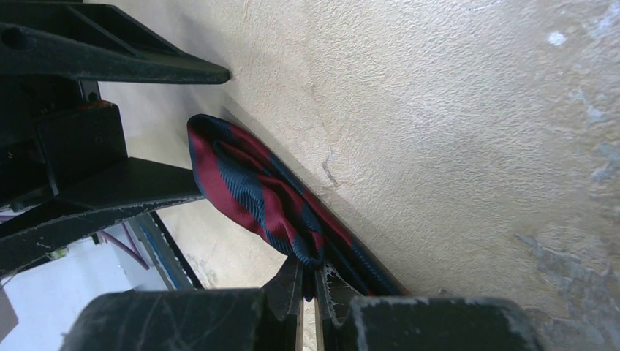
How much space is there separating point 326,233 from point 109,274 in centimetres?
318.2

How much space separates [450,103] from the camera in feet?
0.282

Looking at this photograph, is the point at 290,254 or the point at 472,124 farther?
the point at 290,254

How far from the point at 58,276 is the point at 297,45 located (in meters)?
3.350

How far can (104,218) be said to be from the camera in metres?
0.168

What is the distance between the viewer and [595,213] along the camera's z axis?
7.0 centimetres

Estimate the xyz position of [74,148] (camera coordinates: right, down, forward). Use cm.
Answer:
(-13.6, -1.7, 17.7)

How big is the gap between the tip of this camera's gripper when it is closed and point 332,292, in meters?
0.056

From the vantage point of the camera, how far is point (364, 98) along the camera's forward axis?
10.7cm

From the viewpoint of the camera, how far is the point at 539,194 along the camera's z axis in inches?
3.03

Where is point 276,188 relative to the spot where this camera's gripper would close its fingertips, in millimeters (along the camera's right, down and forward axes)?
(-16, -32, 1)

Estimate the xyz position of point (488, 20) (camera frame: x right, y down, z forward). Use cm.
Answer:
(4.0, -3.7, 7.3)

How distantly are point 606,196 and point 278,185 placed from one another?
113 mm

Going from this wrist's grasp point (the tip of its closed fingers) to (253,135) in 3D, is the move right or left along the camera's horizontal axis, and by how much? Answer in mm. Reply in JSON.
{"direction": "left", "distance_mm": 30}

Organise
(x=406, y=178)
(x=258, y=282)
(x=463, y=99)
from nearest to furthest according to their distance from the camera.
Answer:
(x=463, y=99) → (x=406, y=178) → (x=258, y=282)

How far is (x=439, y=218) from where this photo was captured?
100 mm

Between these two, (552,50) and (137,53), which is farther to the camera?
(137,53)

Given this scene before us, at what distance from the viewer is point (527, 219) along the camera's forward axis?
81 millimetres

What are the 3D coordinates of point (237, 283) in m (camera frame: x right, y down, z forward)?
(-0.064, 0.085, 0.261)

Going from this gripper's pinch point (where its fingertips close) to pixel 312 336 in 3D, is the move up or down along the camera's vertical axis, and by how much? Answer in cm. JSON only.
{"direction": "down", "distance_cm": 5.9}

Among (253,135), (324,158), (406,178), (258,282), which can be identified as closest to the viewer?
(406,178)

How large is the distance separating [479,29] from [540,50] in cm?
1.4

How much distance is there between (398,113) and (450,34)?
2.7cm

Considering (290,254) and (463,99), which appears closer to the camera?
(463,99)

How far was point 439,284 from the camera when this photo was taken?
109mm

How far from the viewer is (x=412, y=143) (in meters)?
0.099

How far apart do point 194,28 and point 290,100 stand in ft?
0.291
